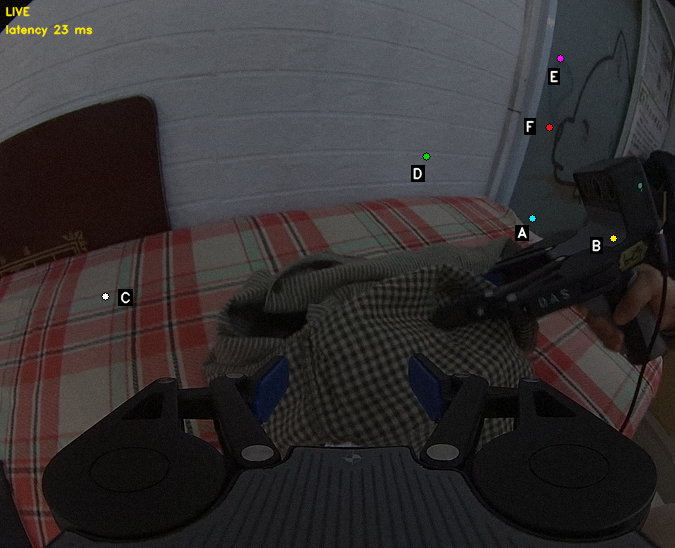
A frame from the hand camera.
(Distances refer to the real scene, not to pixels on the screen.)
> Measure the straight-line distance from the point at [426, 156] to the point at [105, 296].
It comes to 65.8 centimeters.
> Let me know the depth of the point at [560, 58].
The point at [560, 58] sits about 57.8 centimeters away.
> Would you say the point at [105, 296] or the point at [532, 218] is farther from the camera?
My answer is the point at [532, 218].
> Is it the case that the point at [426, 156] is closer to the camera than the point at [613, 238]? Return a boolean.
false
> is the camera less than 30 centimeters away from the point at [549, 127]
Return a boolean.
false
